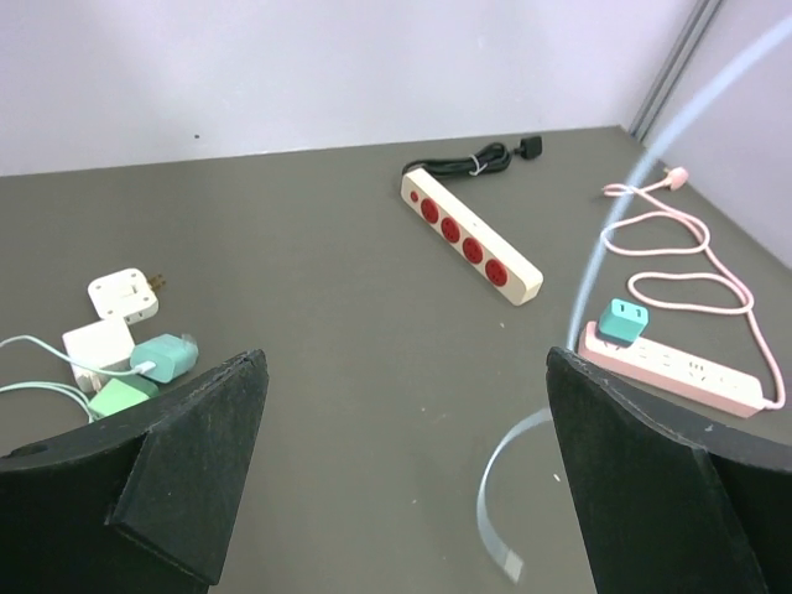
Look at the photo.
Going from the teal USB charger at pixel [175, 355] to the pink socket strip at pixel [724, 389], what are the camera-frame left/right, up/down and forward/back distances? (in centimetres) right: 56.8 centimeters; down: 4.7 centimeters; forward: 8.1 centimeters
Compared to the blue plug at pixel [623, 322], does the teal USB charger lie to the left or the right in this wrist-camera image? left
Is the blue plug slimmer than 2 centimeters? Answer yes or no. no
